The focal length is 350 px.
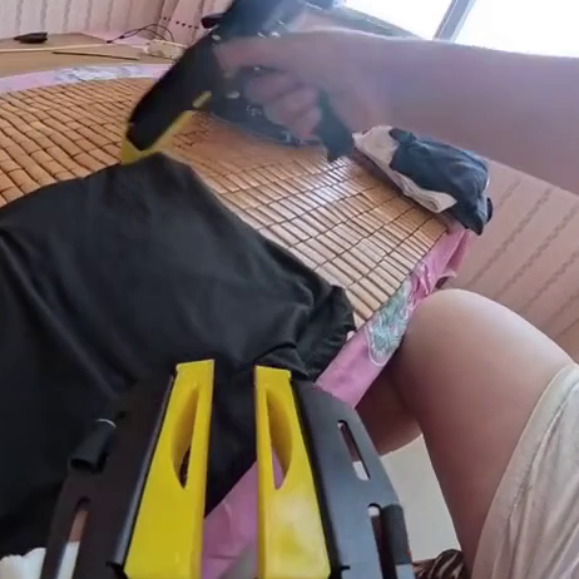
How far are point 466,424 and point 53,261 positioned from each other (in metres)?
0.41

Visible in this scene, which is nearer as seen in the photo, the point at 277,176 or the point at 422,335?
the point at 422,335

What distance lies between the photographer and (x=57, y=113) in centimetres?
51.7

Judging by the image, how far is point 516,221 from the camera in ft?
4.62

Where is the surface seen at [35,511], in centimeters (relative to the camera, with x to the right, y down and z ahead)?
(-13.5, 11.4, 13.0)

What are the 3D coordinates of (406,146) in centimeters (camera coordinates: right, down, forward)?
(24.1, -29.7, 69.1)

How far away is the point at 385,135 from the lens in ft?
2.36

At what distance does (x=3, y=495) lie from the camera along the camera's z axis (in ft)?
0.41

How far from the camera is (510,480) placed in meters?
0.23

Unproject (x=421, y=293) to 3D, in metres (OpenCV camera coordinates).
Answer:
(0.205, 0.001, 0.534)

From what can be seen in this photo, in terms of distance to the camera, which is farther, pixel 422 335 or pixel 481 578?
pixel 422 335

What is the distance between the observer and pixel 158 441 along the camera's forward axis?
78 millimetres

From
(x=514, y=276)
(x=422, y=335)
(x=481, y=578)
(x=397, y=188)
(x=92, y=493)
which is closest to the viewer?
(x=92, y=493)

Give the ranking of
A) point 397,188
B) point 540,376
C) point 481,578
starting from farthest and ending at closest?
1. point 397,188
2. point 540,376
3. point 481,578

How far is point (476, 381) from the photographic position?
329 mm

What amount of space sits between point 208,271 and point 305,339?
10.7 centimetres

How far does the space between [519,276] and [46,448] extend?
5.977 ft

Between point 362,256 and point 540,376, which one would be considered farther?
point 362,256

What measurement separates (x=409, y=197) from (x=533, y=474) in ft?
2.10

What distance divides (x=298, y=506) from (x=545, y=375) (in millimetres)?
329

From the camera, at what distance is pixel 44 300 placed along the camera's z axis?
0.753 ft

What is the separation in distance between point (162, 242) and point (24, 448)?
8.81 inches

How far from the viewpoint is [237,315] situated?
29.1 centimetres
